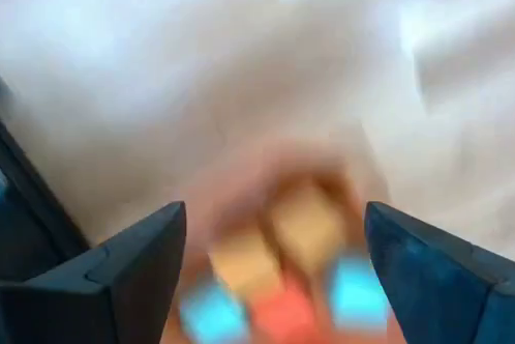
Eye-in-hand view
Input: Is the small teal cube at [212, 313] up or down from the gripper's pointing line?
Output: down
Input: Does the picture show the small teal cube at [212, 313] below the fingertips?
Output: yes
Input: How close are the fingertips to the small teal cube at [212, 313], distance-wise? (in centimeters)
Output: about 11.4 centimeters
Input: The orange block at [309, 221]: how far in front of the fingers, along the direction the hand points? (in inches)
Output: about 2.5 inches
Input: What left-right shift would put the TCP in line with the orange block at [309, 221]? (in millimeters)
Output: 23 millimeters to the right
